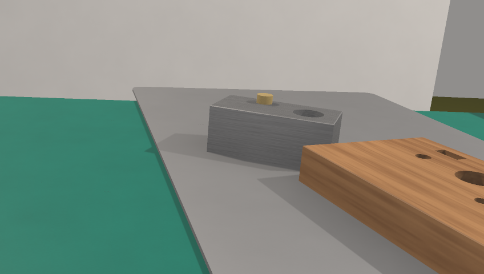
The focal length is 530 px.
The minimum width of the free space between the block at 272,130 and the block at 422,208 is 7 mm.
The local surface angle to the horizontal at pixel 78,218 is 0 deg.
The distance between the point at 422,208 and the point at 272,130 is 137 mm.
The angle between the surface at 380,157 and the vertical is 90 deg.
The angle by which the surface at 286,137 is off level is 90 deg.
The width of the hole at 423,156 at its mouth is 10 mm.
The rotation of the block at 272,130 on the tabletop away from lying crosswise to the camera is 18 deg.
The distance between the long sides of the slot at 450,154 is 9 mm.
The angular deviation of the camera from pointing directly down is 74 deg.
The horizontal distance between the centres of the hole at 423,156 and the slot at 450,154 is 23 mm.
